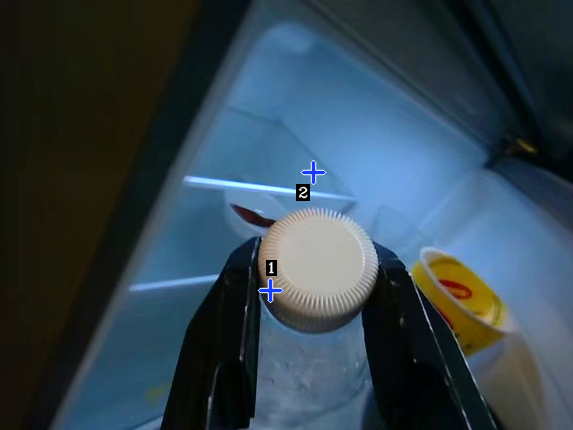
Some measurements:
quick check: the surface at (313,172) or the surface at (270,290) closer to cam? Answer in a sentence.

The surface at (270,290) sits closer.

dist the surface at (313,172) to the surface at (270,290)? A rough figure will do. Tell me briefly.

Roughly 20 in.

